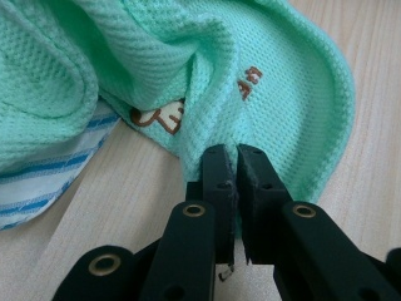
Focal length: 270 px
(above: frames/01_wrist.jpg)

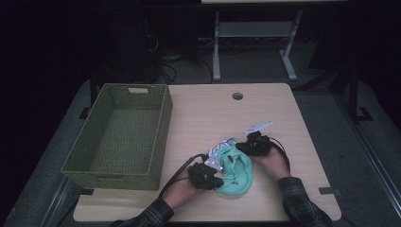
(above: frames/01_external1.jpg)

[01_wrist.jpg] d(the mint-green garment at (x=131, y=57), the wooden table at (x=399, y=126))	13.3 centimeters
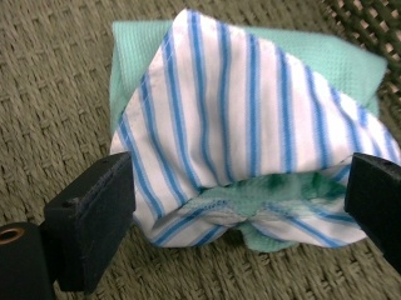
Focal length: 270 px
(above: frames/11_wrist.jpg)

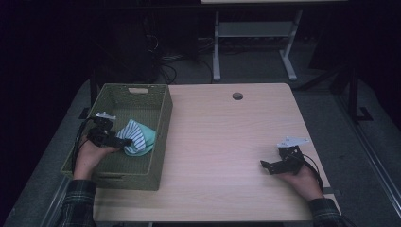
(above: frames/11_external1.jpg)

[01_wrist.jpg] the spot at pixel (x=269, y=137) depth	10.7 centimeters
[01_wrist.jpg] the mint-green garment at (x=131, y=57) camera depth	9.4 centimeters
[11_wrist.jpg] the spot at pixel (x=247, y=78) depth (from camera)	10.3 centimeters
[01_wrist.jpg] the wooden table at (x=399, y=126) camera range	13.5 centimeters
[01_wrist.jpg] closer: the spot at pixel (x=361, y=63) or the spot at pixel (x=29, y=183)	the spot at pixel (x=29, y=183)
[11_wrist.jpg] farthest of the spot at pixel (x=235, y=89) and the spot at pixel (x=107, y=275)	the spot at pixel (x=107, y=275)
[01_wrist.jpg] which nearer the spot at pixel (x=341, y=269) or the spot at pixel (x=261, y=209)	the spot at pixel (x=341, y=269)
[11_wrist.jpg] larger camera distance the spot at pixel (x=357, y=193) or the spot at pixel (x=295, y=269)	the spot at pixel (x=295, y=269)
